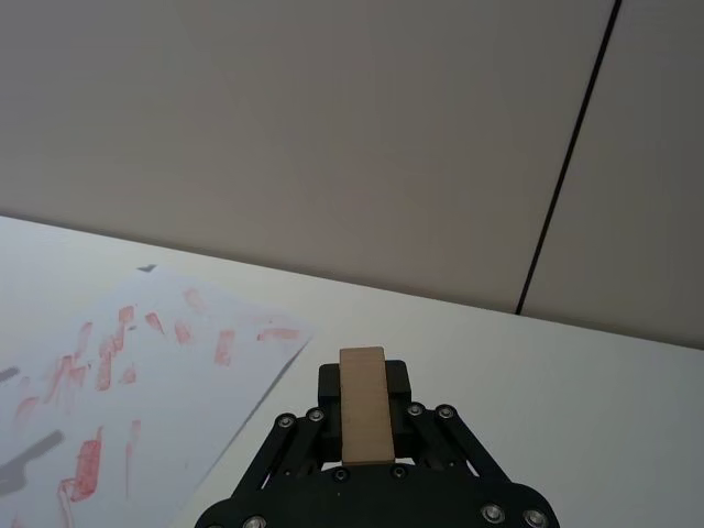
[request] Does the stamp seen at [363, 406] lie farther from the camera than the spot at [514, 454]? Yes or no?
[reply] no
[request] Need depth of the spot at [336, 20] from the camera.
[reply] Around 35.3 centimetres.
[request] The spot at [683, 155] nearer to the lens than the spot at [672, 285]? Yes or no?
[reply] yes
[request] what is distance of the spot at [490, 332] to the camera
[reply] Looks like 40.1 centimetres.
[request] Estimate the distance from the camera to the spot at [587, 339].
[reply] That's 39.9 centimetres.
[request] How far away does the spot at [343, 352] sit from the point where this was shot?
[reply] Estimated at 16.1 centimetres.
